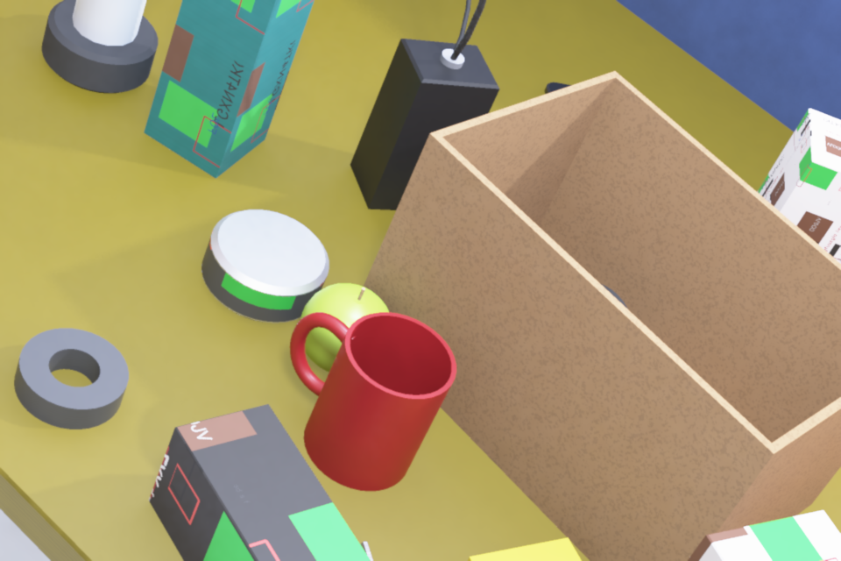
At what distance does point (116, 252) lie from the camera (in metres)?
1.128

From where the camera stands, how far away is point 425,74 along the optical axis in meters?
1.180

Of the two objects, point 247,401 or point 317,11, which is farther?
point 317,11

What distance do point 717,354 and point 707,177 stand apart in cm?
13.4

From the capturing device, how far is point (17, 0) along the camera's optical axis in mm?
1297

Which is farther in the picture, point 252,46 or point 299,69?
point 299,69

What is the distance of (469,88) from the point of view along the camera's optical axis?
119.4 centimetres

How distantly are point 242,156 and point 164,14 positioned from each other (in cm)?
18.0

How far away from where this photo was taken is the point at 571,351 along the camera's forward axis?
1026mm

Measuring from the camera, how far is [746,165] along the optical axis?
1489mm

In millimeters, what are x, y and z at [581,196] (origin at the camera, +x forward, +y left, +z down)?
(1240, -122, -63)

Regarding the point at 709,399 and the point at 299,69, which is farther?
the point at 299,69

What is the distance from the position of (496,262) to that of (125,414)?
0.831 ft

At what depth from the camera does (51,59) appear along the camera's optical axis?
1.240 metres

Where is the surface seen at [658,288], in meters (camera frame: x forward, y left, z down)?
(1.214, -0.177, 0.006)

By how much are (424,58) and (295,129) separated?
0.151m

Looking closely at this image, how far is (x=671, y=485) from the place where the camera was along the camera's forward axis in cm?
100.1

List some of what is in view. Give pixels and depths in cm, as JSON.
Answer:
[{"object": "can", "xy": [264, 266], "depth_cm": 111.6}]
